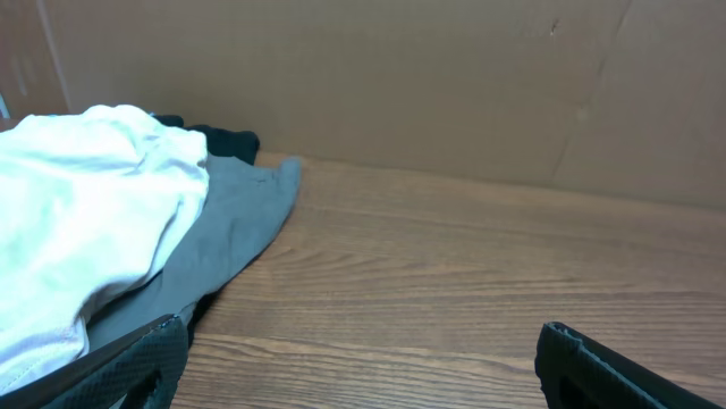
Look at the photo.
* **the beige shorts seen at [79, 216] side relative to gripper (left/right):** Left
* **approach-axis distance from fingertips to the gray shorts seen at [227, 227]:** 238mm
* **the beige shorts seen at [79, 216] offset from the gripper tips along pointing direction:** 196mm
* **L/R of the gray shorts seen at [227, 227] w.r.t. gripper:** Left
